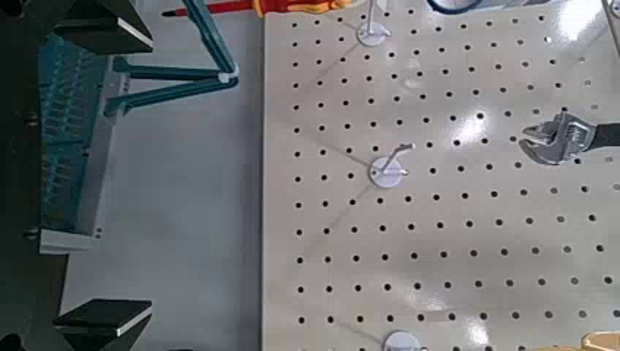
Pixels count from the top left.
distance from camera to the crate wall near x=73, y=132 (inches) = 11
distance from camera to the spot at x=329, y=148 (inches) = 14
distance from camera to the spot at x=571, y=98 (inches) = 13
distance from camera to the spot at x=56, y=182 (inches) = 10
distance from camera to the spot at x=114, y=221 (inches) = 16
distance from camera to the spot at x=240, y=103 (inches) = 16
